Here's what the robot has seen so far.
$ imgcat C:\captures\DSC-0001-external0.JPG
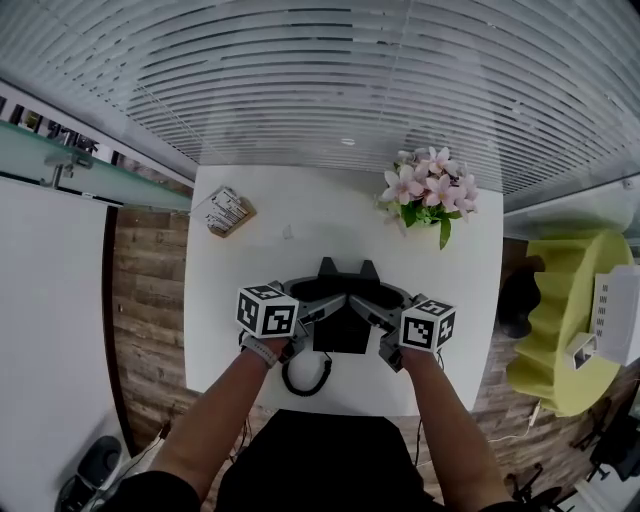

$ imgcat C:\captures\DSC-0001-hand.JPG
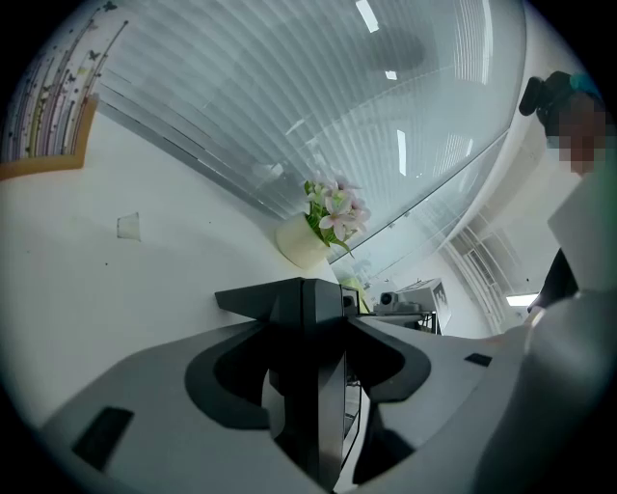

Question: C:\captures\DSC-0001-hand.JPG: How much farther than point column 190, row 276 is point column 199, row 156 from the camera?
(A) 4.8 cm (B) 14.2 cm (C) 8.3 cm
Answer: C

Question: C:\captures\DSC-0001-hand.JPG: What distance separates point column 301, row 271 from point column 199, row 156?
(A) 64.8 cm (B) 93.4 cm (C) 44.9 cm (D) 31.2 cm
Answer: D

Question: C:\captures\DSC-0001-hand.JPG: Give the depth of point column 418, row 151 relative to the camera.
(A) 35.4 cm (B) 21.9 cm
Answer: A

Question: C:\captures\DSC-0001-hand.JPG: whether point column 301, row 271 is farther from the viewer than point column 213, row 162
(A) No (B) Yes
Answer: B

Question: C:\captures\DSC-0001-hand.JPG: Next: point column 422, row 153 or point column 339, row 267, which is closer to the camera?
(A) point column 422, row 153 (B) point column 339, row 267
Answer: A

